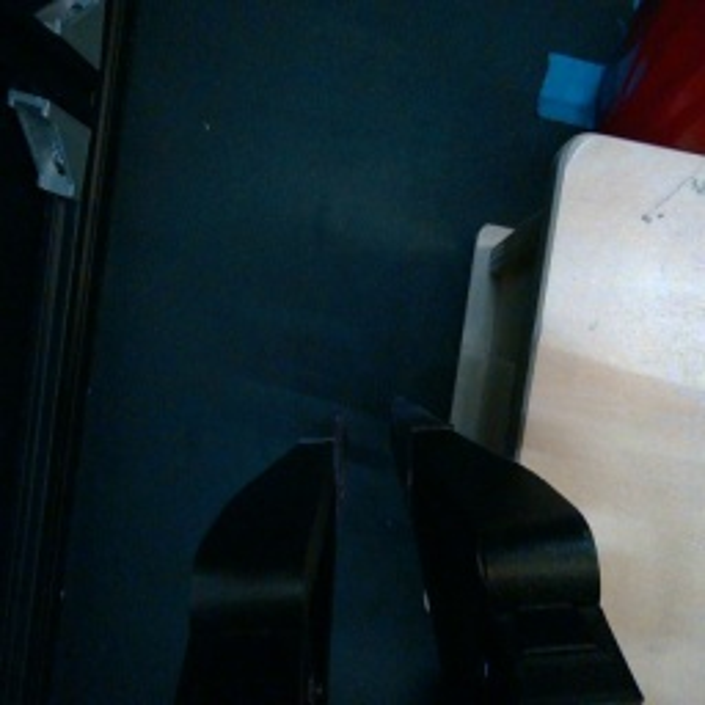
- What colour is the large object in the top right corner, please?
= The large object in the top right corner is red.
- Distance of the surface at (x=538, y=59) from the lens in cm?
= 22.5
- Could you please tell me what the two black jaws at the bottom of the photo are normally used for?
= Gripping and picking up objects
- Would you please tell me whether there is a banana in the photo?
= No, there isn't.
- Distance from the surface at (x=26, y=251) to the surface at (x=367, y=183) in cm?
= 17.1
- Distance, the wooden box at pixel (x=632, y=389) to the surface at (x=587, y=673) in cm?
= 7.6
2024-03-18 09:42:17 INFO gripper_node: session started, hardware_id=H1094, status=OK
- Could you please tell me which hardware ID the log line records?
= The hardware ID recorded is H1094.
